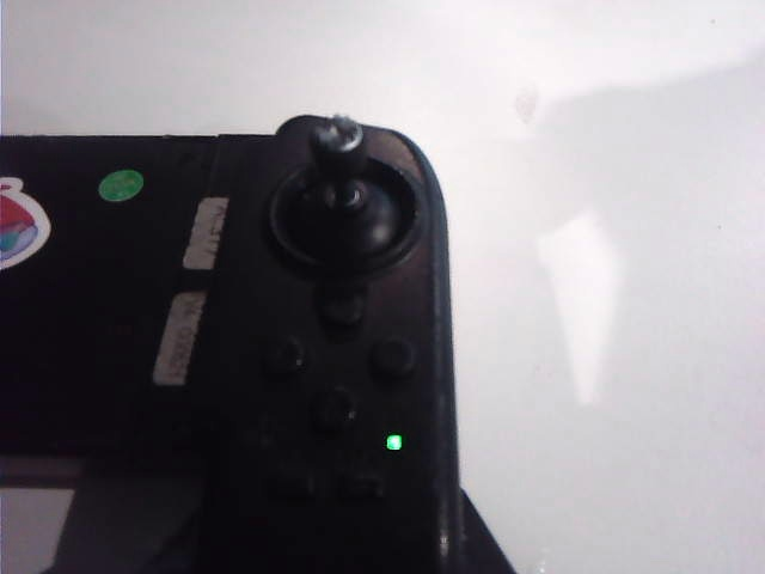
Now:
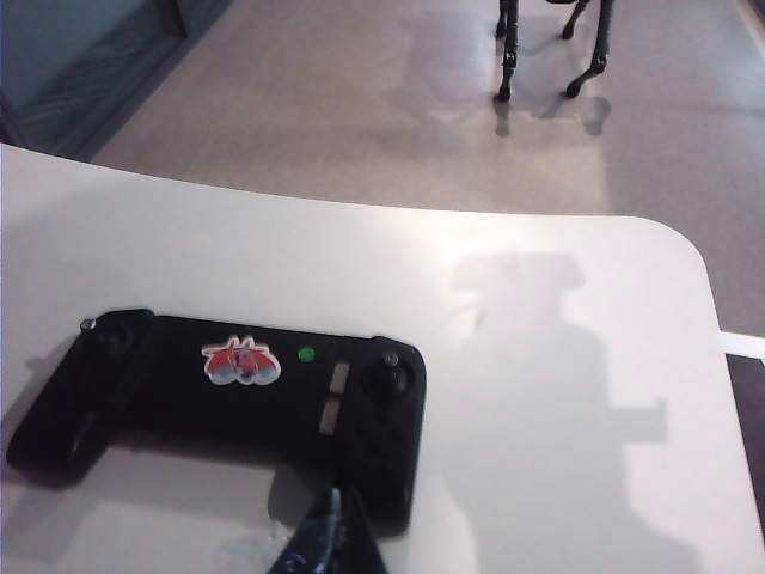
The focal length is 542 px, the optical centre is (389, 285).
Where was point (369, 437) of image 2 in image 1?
[300, 383]
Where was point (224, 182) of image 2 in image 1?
hidden
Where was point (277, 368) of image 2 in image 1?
[41, 226]
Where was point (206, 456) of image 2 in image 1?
out of view
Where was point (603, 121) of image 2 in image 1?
out of view
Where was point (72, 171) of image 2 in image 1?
out of view
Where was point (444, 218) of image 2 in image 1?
out of view
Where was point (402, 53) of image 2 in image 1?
out of view
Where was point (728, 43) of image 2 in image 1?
out of view
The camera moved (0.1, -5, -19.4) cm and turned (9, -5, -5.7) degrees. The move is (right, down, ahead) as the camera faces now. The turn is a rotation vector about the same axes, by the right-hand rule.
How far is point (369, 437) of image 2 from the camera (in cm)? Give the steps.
Match in image 1: (300, 383)
Lens distortion: small
Without the rotation = (300, 383) rotated by (-9, 5, 5.7) degrees = (332, 465)
Parallax in x = 332 - 369 = -37 px
Pixels from centre = 332 - 389 = -57 px
Depth = (focal length * move right - pixels from centre * move ahead) / parallax = (542 * 0.1 - (-57) * (-19.4)) / (-37) = (54.2 - 1105.8) / (-37) = -1051.6 / (-37) = 28.4 cm
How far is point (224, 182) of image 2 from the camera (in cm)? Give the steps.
Match in image 1: hidden, so can't triangulate
Depth by eye: about 158.6 cm
